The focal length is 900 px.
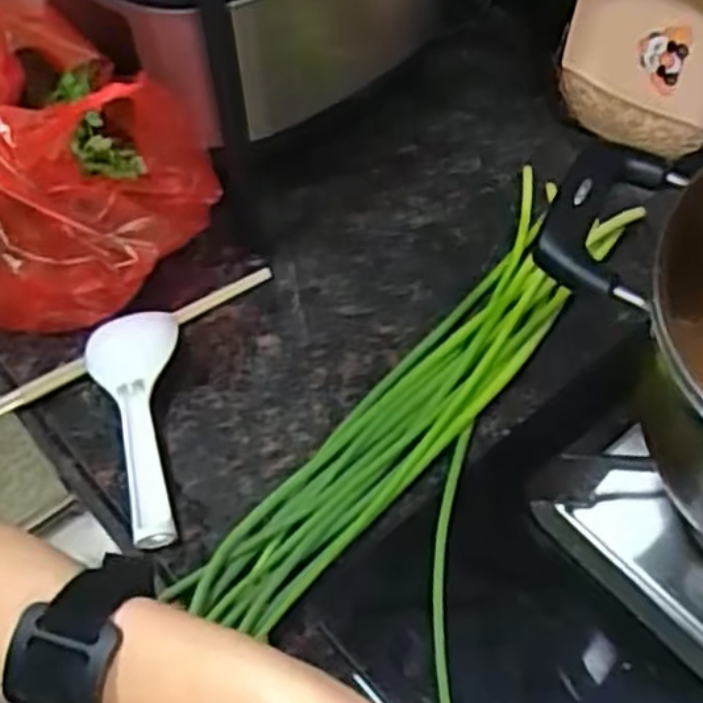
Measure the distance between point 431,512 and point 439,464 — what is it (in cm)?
3.4

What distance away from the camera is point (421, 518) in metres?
0.55

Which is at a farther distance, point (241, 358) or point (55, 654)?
point (241, 358)

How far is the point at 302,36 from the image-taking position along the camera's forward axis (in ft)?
2.84

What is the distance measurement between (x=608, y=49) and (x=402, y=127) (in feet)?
0.57

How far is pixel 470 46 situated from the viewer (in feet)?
2.59

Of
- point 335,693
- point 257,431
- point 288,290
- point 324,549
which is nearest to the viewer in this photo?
point 335,693

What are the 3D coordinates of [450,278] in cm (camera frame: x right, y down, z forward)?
(7.3, -5.3, 66.1)

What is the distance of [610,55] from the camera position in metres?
0.72

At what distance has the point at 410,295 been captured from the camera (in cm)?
65.9

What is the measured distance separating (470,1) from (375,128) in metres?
0.17

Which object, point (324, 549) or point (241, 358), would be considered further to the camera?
point (241, 358)

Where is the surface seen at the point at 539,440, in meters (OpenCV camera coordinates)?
(0.120, 0.057, 0.570)

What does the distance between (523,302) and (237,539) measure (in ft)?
0.83

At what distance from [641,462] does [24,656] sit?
1.144ft

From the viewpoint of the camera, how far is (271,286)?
0.67m

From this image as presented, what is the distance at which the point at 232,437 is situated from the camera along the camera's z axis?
596 mm

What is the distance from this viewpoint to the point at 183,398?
2.028 ft

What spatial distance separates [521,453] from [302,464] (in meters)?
0.14

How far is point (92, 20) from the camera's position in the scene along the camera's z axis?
0.63 m

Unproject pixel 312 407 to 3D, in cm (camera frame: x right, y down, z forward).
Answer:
(-2.6, 3.8, 60.6)

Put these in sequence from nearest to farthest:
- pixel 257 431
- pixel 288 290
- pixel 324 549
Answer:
1. pixel 324 549
2. pixel 257 431
3. pixel 288 290
